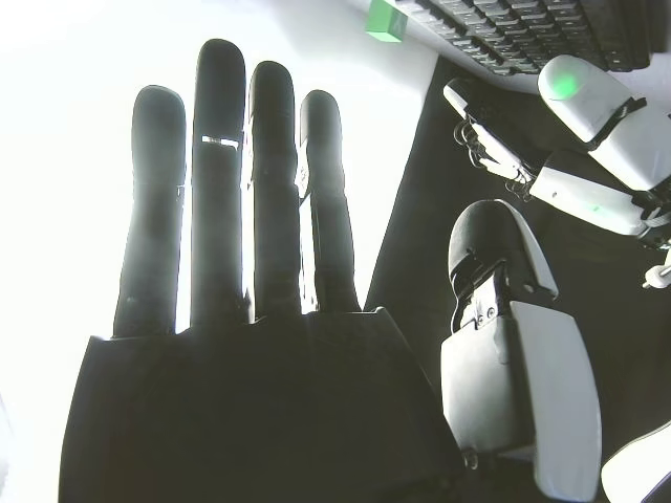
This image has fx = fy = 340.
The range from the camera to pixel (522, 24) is 9.0 inches.
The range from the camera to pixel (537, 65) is 12.3 inches.
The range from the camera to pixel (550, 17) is 8.3 inches.
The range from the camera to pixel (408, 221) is 23.3 inches.
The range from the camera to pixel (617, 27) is 8.2 inches.
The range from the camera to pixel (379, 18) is 13.0 inches.
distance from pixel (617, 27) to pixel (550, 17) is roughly 1.8 inches
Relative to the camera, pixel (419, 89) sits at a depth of 20.0 inches.
